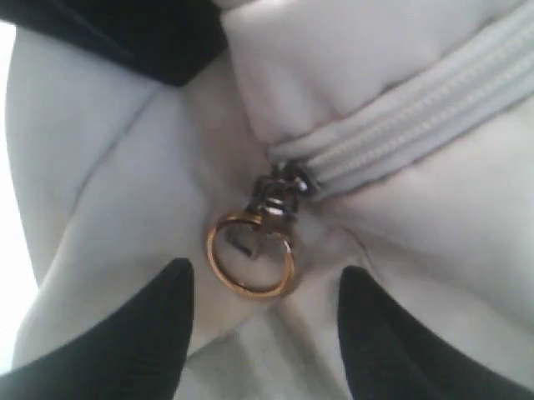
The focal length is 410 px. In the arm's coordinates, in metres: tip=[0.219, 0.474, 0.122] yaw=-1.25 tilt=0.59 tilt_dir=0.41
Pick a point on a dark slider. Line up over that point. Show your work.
Dark slider: pixel (279, 196)
Spot straight below the gripper: (264, 292)
Error right in the image: about 0.005 m
Error up in the image: about 0.024 m
Image right, in the arm's axes = (cos(yaw), sin(yaw)) = (cos(-1.25), sin(-1.25)) = (0.315, -0.949)
Image up, in the arm's axes = (-sin(yaw), cos(yaw)) = (0.949, 0.315)
Move = error right * image right + error up * image up = 0.005 * (0.315, -0.949) + 0.024 * (0.949, 0.315) = (0.024, 0.003) m
New position = tip + move = (0.219, 0.474) + (0.024, 0.003) = (0.243, 0.477) m
Distance to move = sqrt(0.024^2 + 0.003^2) = 0.024 m
Lined up before the move (within 0.02 m)? 0.024 >= 0.02, so no
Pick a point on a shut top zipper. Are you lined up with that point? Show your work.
Shut top zipper: pixel (417, 125)
Spot straight below the gripper: (264, 292)
Error right in the image: about 0.036 m
Error up in the image: about 0.038 m
Image right, in the arm's axes = (cos(yaw), sin(yaw)) = (cos(-1.25), sin(-1.25)) = (0.315, -0.949)
Image up, in the arm's axes = (-sin(yaw), cos(yaw)) = (0.949, 0.315)
Move = error right * image right + error up * image up = 0.036 * (0.315, -0.949) + 0.038 * (0.949, 0.315) = (0.047, -0.022) m
New position = tip + move = (0.219, 0.474) + (0.047, -0.022) = (0.266, 0.452) m
Distance to move = sqrt(0.047^2 + (-0.022)^2) = 0.052 m
Lined up (within 0.02 m)? 0.052 >= 0.02, so no
